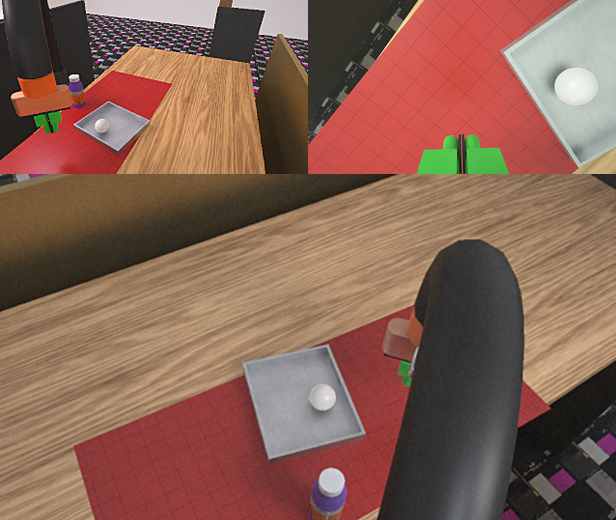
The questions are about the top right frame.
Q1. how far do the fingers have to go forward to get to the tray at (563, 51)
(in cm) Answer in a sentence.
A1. Depth-wise, along the approach, the tray at (563, 51) lies in front of the fingers by 6.8 centimetres.

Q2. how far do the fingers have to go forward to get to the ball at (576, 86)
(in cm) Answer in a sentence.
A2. Depth-wise, along the approach, the ball at (576, 86) lies in front of the fingers by 3.2 centimetres.

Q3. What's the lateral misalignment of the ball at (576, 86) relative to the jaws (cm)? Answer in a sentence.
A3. The horizontal offset in the image from the tool tip to the ball at (576, 86) is 11.2 centimetres to the right.

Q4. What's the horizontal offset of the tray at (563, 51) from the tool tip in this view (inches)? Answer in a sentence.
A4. To be in line with the tray at (563, 51), the fingertips should slide 4.5 inches to the right.

